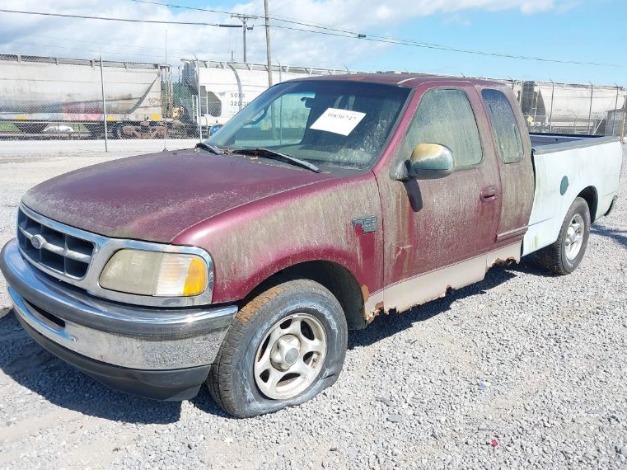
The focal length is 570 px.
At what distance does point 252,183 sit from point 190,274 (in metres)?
0.73

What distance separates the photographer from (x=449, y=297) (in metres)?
5.17

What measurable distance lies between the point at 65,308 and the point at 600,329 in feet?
12.8

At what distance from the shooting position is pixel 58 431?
2.95 metres

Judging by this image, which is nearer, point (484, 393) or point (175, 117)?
point (484, 393)

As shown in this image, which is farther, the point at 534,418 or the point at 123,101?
the point at 123,101

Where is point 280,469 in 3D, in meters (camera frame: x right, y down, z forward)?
(-0.16, 1.12, 2.73)

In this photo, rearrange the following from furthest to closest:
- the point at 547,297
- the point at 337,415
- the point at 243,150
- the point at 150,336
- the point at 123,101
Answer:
the point at 123,101 > the point at 547,297 > the point at 243,150 > the point at 337,415 > the point at 150,336

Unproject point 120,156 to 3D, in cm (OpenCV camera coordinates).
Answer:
(-592, -242, 1749)

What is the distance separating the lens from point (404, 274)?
12.1 ft

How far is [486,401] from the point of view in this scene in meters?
3.39

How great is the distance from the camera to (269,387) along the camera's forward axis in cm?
312

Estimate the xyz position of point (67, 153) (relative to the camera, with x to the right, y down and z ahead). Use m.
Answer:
(-7.92, -2.62, 18.36)

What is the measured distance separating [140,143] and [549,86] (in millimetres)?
22438

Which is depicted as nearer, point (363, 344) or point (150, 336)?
point (150, 336)

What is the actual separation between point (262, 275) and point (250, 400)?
0.70 meters

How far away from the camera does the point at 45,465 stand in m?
2.69

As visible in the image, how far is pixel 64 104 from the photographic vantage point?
990 inches

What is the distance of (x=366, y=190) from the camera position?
3.33 meters

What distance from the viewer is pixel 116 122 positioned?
27.0 metres

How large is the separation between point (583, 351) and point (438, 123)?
1940 millimetres

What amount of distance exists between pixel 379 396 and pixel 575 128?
34649 mm

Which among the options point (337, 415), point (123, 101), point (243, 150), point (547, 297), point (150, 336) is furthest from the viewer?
point (123, 101)
